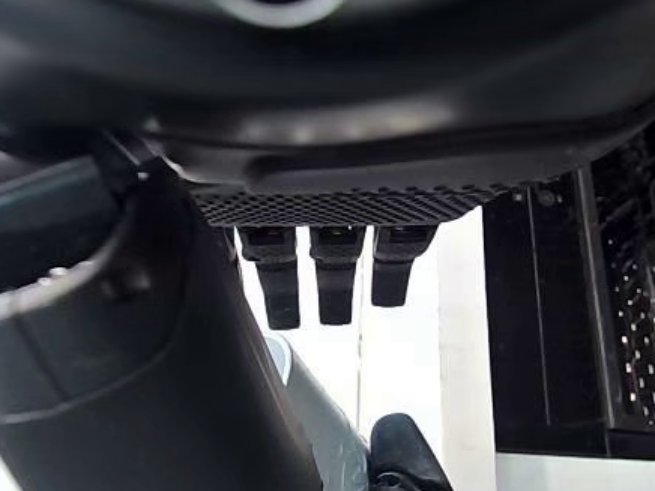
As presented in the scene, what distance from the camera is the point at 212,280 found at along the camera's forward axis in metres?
0.060

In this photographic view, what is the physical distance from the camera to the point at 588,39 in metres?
0.049

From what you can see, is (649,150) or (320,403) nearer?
(320,403)

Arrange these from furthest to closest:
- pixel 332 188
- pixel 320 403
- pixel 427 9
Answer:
pixel 320 403 > pixel 332 188 > pixel 427 9

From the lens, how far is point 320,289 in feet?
0.564

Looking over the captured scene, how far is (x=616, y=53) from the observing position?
0.051 metres

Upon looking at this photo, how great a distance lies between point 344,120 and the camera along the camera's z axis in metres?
0.054

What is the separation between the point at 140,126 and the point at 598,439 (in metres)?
0.414

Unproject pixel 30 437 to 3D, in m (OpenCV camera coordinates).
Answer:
(-0.034, 0.022, 0.050)

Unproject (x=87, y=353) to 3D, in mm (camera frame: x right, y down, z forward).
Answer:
(-26, 12, 49)

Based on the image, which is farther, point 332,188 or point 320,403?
point 320,403

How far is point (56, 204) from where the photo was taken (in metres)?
0.051

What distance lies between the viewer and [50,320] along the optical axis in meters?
0.047

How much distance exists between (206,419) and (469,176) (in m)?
0.049

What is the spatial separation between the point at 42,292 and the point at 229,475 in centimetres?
3.5

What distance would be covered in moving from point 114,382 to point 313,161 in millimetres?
36

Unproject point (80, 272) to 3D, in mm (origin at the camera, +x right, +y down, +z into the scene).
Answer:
(-26, 3, 48)

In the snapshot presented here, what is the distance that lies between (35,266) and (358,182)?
42 mm

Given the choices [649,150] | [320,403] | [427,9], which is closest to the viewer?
[427,9]

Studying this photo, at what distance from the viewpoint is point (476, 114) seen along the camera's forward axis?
2.15 inches

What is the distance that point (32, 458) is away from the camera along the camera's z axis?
0.169 feet

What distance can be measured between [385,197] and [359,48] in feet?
0.142

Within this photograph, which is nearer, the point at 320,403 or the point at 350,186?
the point at 350,186
